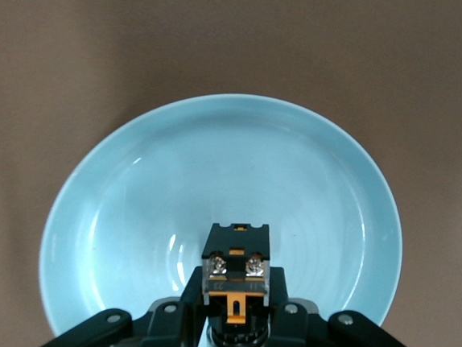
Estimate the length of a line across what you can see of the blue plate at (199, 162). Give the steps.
Real size ≈ 17.0 cm
Edge pixels: (49, 216), (395, 206)
Size in the image = √((395 − 49)² + (216 − 206)²) = 346 px
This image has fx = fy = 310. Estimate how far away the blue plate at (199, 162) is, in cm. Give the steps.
Depth = focal length × real size / size in the image = 310 × 17.0 / 346 = 15.2 cm
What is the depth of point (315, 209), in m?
0.172
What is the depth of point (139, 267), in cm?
16.6
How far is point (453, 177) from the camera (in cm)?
18.6
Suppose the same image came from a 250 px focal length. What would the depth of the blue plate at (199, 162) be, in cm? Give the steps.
Depth = focal length × real size / size in the image = 250 × 17.0 / 346 = 12.3 cm
